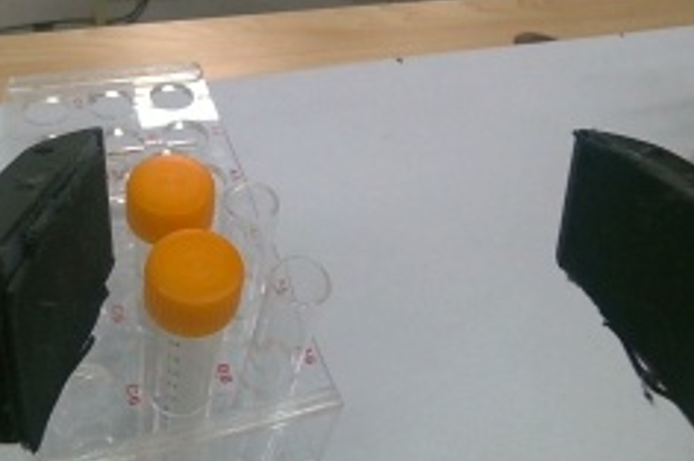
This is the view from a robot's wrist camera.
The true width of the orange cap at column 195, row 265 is 20 millimetres.
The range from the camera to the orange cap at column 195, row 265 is 132 millimetres.
